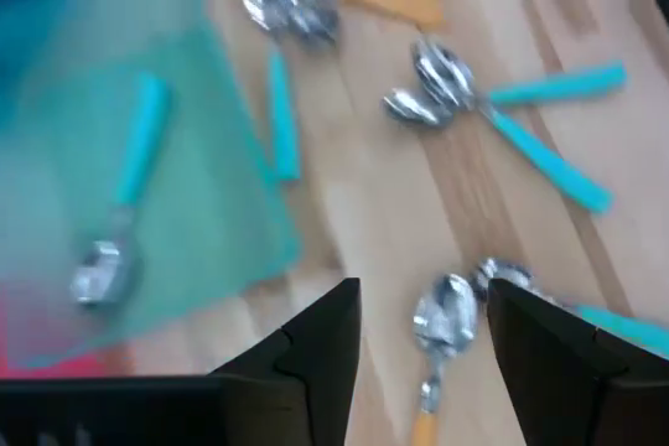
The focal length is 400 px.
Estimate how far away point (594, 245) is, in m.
0.304
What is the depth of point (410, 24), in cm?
34.2
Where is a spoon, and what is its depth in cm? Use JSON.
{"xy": [104, 270], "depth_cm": 30.4}
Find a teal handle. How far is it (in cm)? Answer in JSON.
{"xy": [591, 196], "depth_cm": 30.1}
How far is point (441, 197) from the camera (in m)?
0.315
